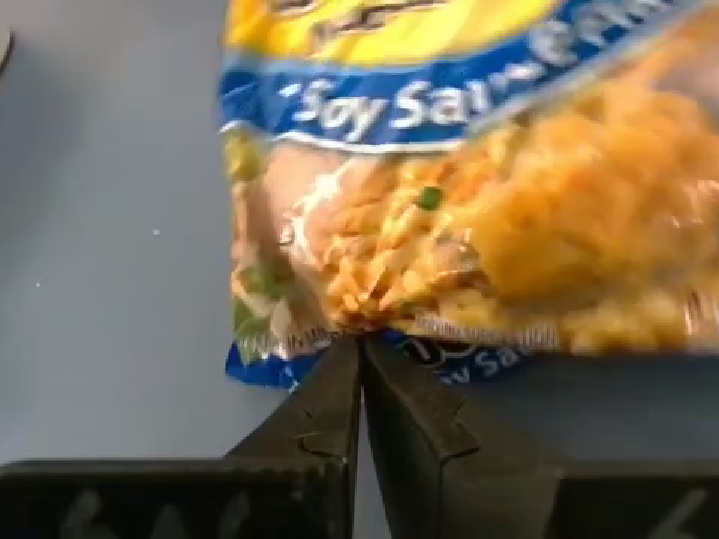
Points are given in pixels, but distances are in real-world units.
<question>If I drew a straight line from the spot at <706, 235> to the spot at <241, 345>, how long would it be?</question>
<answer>3.3 inches.</answer>
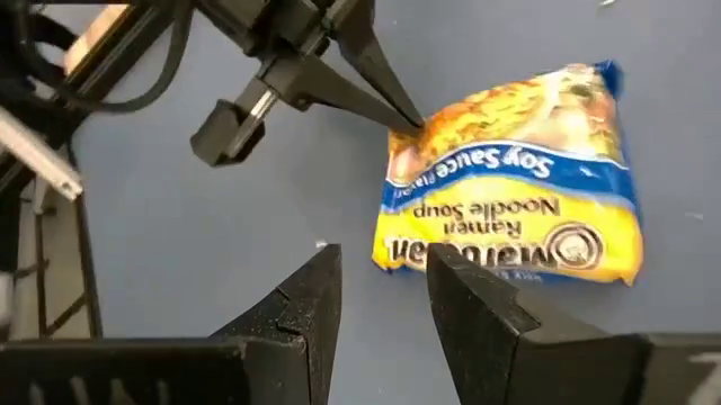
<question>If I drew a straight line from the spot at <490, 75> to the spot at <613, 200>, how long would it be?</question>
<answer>4.5 inches.</answer>
